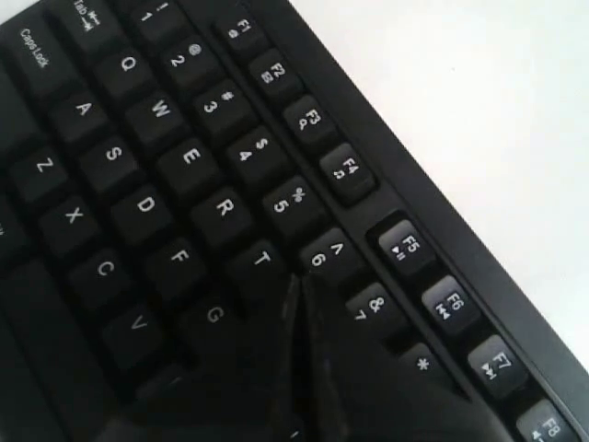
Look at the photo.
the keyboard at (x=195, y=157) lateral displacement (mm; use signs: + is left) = 31
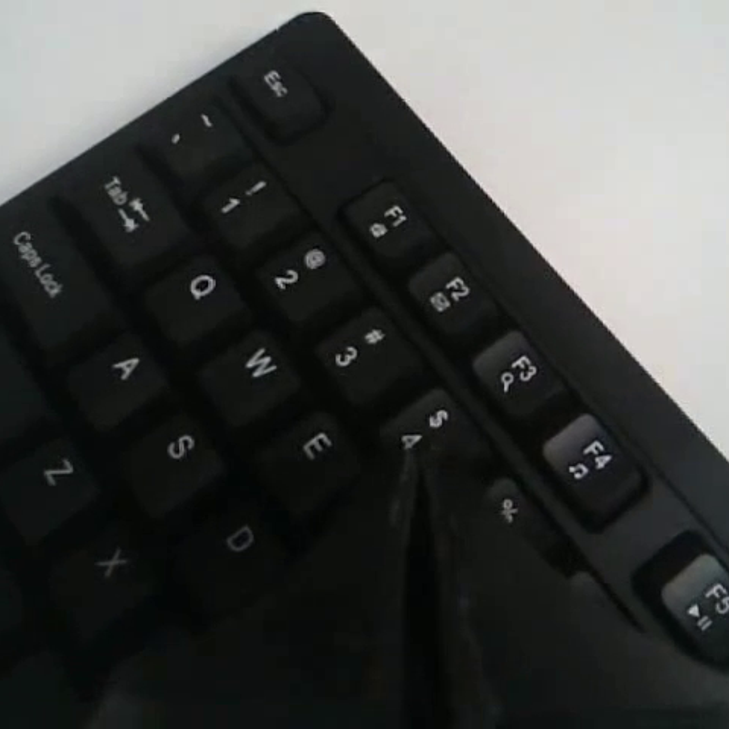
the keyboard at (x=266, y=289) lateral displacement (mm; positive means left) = 28
